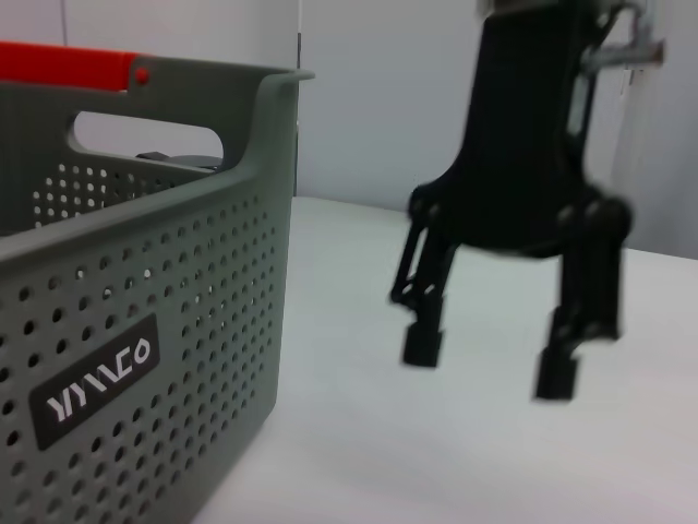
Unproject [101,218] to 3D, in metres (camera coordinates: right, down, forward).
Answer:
(-0.072, -0.014, 0.200)

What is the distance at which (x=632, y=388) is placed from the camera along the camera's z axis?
441mm

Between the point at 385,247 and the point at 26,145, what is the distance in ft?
1.213

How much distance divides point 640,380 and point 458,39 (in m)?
0.459

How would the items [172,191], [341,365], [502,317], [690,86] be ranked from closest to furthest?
[172,191] → [341,365] → [502,317] → [690,86]

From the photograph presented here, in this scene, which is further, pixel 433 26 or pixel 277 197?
pixel 433 26

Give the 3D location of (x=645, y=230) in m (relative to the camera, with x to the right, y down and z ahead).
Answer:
(0.344, -0.040, 0.761)

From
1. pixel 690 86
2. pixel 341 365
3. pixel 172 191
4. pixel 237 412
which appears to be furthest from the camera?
pixel 690 86

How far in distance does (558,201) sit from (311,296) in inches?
12.52

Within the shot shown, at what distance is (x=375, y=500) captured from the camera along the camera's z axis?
320 millimetres

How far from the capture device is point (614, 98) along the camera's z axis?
0.728 m

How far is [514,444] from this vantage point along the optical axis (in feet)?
1.220

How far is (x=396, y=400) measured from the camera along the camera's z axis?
0.409 meters

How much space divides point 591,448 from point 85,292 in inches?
11.46

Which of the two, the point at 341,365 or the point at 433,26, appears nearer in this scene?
the point at 341,365

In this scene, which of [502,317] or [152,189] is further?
[502,317]

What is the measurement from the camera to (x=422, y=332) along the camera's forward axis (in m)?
0.323

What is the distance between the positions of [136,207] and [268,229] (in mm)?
110

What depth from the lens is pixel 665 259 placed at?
27.90 inches

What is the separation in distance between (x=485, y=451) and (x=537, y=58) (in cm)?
20.9

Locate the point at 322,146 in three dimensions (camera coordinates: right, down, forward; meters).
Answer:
(-0.025, -0.153, 0.852)

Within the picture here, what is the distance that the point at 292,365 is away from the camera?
1.453 feet

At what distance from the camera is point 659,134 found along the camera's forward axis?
72.6 cm
